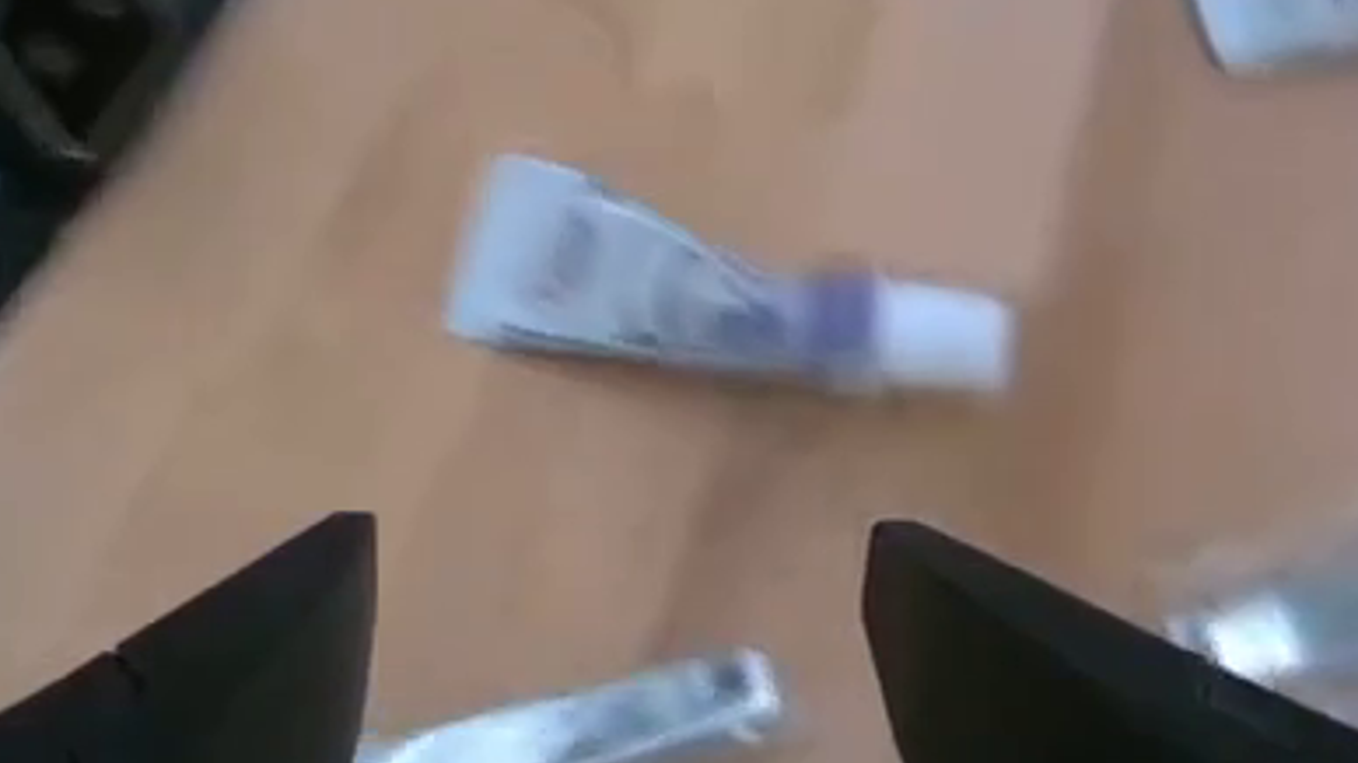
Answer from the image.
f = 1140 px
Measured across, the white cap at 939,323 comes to 0.016 m.
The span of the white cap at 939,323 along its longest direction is 0.023 m.
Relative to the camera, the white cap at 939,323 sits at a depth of 0.184 m.
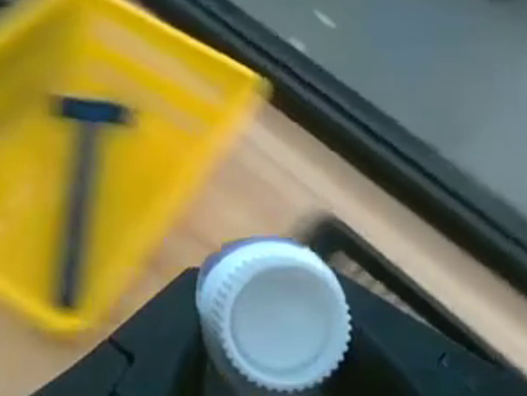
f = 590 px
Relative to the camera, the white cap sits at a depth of 0.084 m.
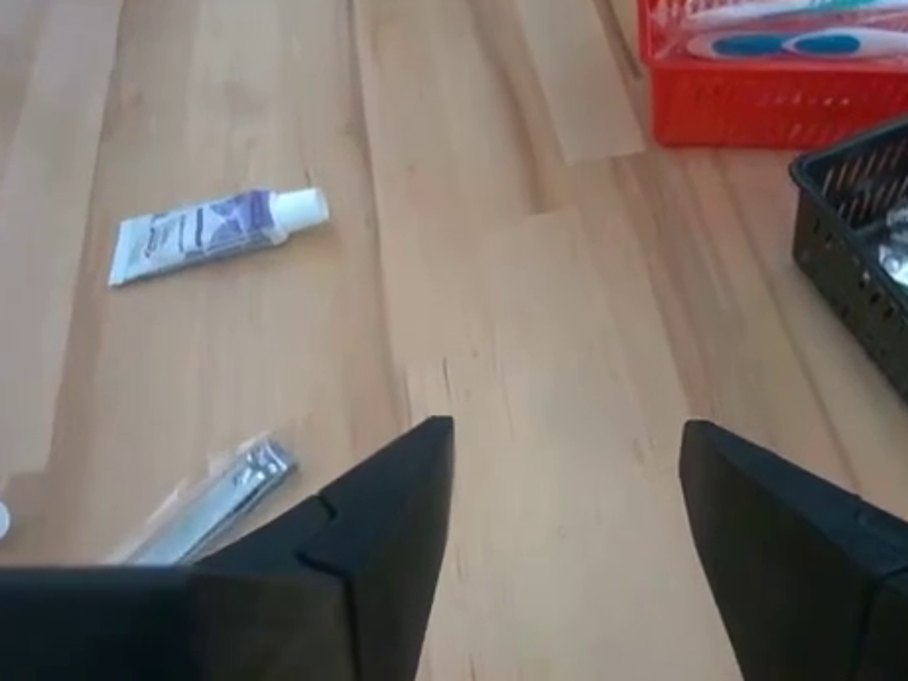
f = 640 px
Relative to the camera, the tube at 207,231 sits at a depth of 0.280 m.
